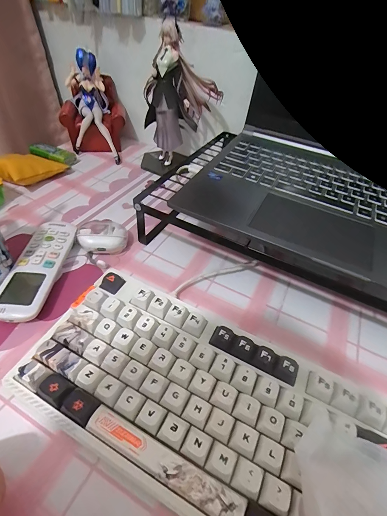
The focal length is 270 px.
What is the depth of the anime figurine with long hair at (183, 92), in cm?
43.2
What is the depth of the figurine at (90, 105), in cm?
49.3
